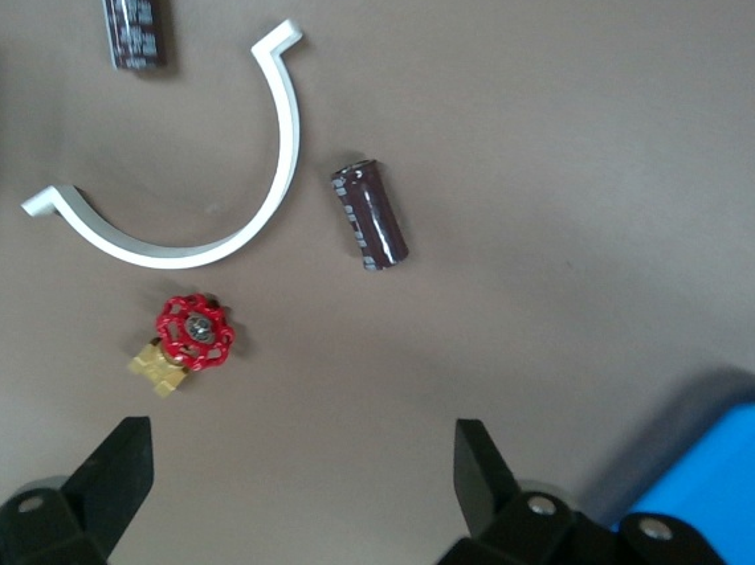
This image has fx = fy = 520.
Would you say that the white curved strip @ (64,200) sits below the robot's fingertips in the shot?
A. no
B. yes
A
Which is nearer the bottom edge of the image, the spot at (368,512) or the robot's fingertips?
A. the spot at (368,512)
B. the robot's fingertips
A
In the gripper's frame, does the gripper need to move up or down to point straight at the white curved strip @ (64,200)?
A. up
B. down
A
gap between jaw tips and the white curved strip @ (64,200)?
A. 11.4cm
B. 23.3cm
B
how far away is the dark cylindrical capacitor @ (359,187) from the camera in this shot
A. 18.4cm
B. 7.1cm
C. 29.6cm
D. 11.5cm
C
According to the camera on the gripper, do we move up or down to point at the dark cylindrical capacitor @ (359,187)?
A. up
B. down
A
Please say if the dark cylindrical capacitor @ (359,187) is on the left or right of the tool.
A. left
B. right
B
